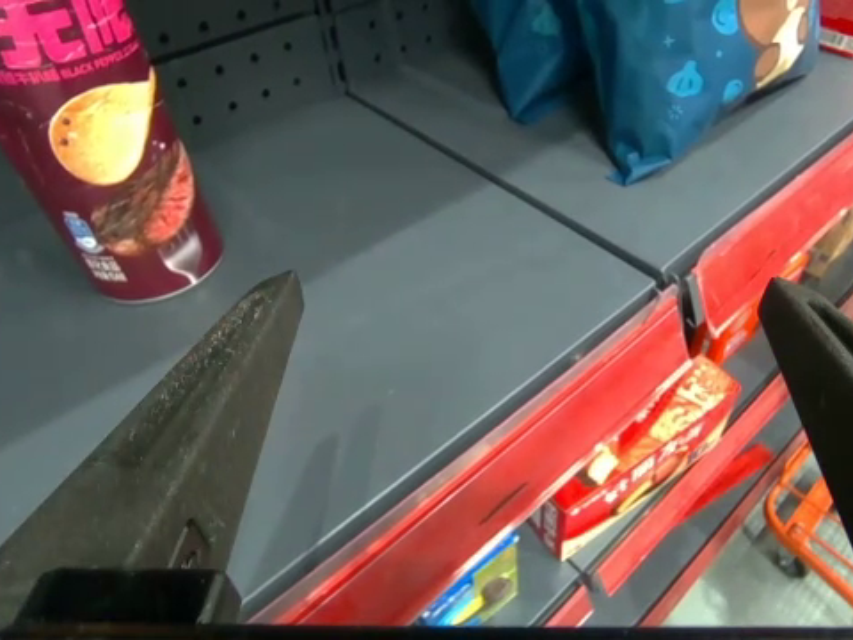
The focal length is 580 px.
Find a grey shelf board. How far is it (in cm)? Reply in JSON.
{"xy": [462, 294], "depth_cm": 26.2}
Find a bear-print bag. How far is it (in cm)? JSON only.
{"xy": [688, 54], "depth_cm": 28.6}
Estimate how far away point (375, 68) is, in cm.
40.1
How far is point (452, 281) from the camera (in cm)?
26.8
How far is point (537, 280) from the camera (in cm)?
26.7
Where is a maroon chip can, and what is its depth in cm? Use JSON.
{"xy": [45, 59], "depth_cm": 19.7}
